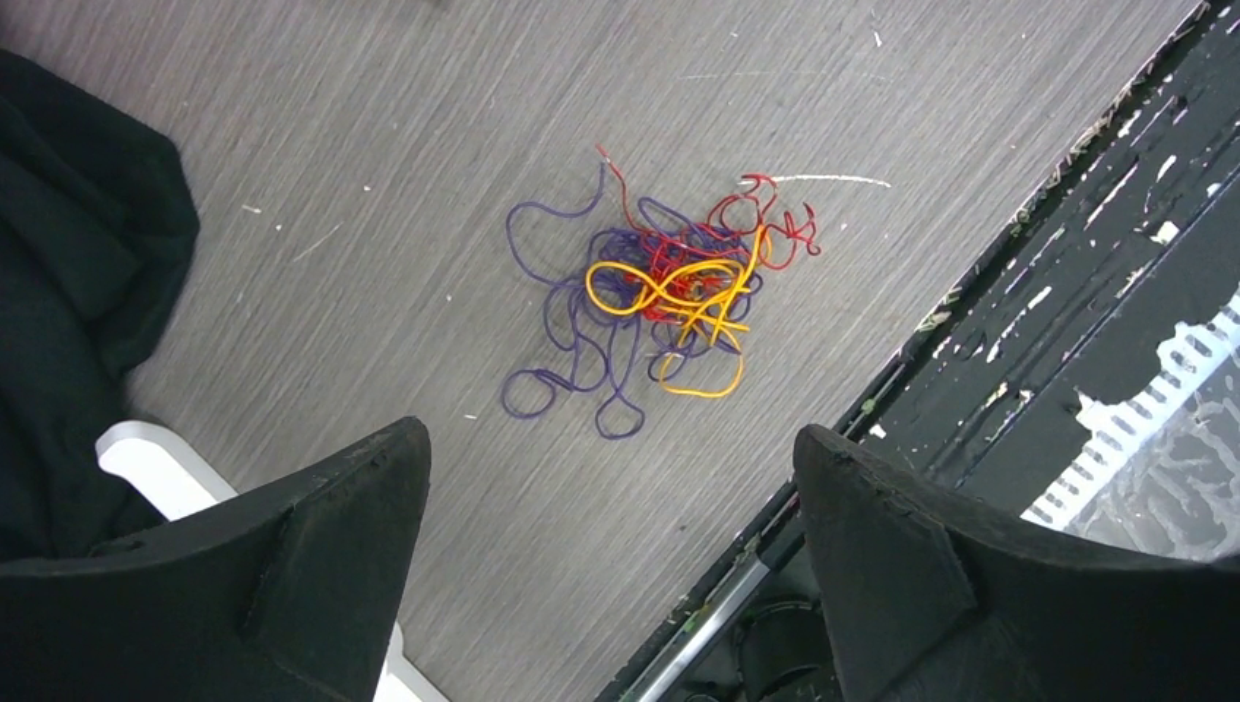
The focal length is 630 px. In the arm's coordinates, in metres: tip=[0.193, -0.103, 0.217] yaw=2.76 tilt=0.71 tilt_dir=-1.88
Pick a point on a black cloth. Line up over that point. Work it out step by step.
Black cloth: pixel (97, 204)
Going straight down, the gripper lands at: (636, 332)
Gap right in the picture ~ -0.260 m
Gap up in the picture ~ 0.065 m
Picture right, in the arm's axes = (cos(yaw), sin(yaw)) = (cos(2.76), sin(2.76)) = (-0.928, 0.372)
Picture up, in the arm's axes = (-sin(yaw), cos(yaw)) = (-0.372, -0.928)
Move = gap right * picture right + gap up * picture up = -0.260 * (-0.928, 0.372) + 0.065 * (-0.372, -0.928) = (0.217, -0.157) m
Goal = tip + move = (0.193, -0.103) + (0.217, -0.157) = (0.410, -0.260) m
Length of the move = sqrt(0.217**2 + (-0.157)**2) = 0.268 m
Lined up already (within 0.02 m)? 0.268 >= 0.02, so no
